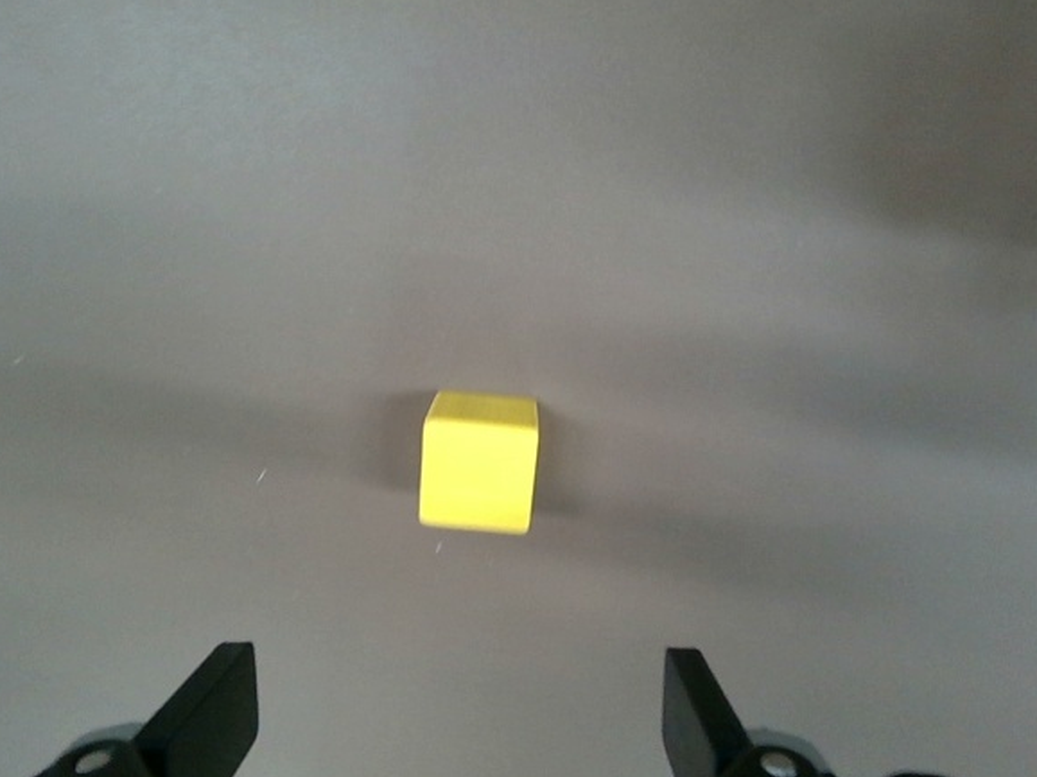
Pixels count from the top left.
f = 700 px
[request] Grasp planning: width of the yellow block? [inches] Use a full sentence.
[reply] In reality, the yellow block is 1.9 inches wide.
